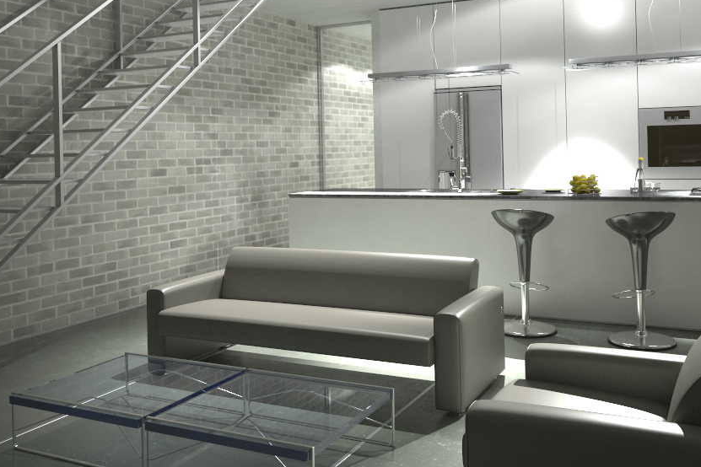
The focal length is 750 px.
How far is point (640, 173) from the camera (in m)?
6.116
